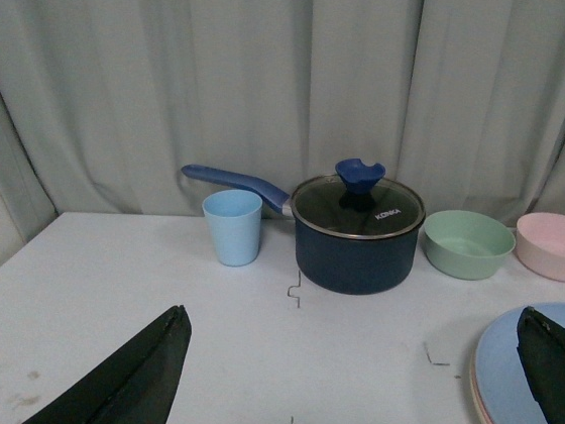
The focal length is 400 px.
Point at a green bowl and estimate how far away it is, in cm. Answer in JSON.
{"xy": [466, 244], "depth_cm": 59.2}
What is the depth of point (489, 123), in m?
0.54
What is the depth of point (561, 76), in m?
0.50
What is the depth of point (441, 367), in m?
0.41
